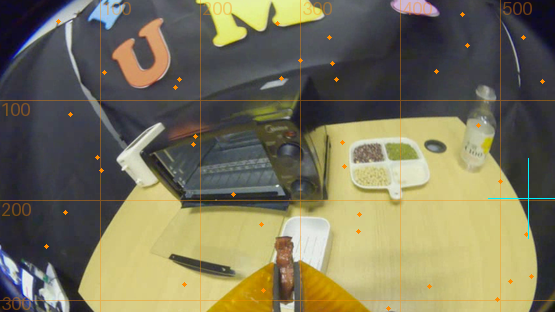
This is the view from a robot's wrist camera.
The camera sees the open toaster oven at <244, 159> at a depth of 49.8 cm.
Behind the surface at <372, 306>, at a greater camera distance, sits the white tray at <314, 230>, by 11.8 cm.
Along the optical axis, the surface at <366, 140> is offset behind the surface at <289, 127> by 21.0 cm.
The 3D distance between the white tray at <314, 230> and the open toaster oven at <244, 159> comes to 27.2 cm.
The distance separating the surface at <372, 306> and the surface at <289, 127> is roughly 29.2 cm.
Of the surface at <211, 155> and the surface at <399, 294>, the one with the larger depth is the surface at <211, 155>.
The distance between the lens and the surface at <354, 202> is 34.1 cm.
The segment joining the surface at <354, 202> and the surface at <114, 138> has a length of 107.6 cm.
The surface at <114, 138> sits 80.2 cm from the camera.
